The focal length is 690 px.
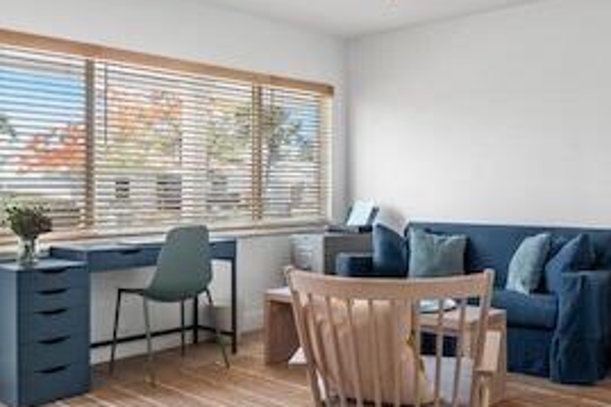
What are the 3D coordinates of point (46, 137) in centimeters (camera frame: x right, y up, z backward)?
(-164, 44, -467)

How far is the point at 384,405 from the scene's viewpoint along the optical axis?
2387 millimetres

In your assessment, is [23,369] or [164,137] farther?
[164,137]

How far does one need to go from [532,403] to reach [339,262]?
1.75m

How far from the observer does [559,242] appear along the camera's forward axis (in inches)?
180

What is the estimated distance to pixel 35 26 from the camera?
451 centimetres

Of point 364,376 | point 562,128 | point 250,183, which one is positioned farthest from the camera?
point 250,183

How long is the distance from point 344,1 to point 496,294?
2430 millimetres

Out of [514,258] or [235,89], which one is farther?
[235,89]

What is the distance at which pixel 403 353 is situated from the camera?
231 centimetres

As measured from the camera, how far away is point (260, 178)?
19.7ft

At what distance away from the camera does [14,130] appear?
14.9 ft

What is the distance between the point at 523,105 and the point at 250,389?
2.86m

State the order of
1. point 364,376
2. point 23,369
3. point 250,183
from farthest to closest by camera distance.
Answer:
1. point 250,183
2. point 23,369
3. point 364,376

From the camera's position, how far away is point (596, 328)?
12.9 feet

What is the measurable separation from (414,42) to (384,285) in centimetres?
412

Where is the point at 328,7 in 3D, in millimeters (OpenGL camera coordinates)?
(189, 1552, -5332)

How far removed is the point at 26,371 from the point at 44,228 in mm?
782

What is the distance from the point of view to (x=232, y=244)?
509 cm

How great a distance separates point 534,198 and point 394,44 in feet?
6.46

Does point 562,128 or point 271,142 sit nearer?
point 562,128

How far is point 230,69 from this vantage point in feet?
18.3

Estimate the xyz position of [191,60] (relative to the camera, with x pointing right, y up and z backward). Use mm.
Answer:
(-850, 1110, -5341)
